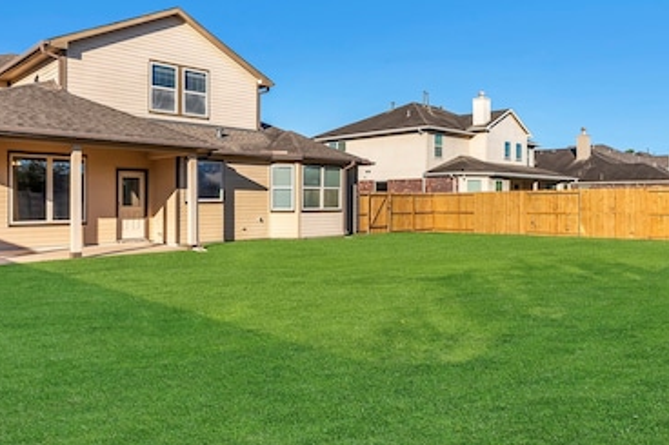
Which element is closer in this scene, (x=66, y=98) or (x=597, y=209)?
(x=66, y=98)

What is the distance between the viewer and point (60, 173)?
49.8ft

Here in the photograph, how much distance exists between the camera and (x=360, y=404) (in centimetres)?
410

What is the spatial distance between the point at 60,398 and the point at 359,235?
18.5m

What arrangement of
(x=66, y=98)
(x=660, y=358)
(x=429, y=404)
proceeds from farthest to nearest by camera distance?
1. (x=66, y=98)
2. (x=660, y=358)
3. (x=429, y=404)

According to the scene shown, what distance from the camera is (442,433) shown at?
3.56 m

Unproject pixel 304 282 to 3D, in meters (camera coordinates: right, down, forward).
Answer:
(-0.50, 1.01, 9.92)

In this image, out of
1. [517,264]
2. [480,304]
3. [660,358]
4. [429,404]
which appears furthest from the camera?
[517,264]

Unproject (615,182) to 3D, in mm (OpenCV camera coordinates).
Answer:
(17815, -2562, 35732)

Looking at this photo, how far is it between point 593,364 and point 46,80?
1670 cm

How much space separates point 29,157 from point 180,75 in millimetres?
5570

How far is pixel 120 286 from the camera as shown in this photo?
9.64 m

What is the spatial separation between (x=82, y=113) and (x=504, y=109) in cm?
2493

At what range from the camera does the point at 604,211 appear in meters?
21.2

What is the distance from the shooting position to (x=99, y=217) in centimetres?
1601

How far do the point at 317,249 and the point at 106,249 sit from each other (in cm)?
549

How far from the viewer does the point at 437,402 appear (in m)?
4.12

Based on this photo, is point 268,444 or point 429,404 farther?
point 429,404

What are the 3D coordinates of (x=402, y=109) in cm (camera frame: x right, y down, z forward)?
(404, -668, 3347)

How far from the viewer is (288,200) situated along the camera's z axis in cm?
1995

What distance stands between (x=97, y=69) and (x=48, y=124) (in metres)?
4.10

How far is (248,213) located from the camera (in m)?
19.1

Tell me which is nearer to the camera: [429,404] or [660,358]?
[429,404]
